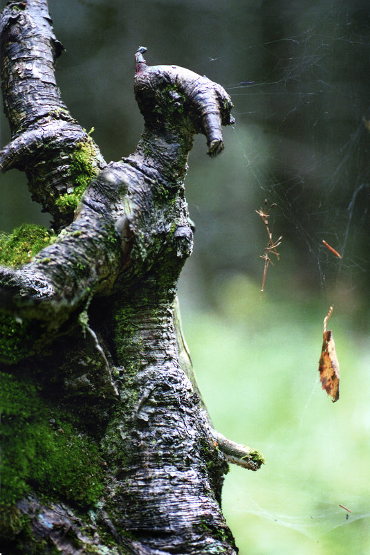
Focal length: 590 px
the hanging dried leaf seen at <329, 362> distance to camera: 32.1 cm.
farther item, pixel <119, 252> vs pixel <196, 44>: Pixel <196, 44>.
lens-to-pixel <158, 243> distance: 26.9 cm.
